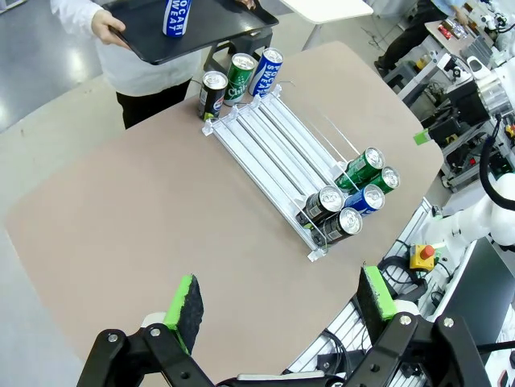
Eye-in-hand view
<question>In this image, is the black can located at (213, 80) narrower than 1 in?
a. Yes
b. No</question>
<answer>b. No</answer>
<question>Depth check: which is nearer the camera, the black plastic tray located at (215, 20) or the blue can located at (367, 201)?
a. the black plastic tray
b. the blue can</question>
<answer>b. the blue can</answer>
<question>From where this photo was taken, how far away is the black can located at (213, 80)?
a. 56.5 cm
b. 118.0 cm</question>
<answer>a. 56.5 cm</answer>
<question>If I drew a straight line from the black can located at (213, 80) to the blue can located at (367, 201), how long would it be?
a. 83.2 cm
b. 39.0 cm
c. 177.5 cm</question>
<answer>b. 39.0 cm</answer>
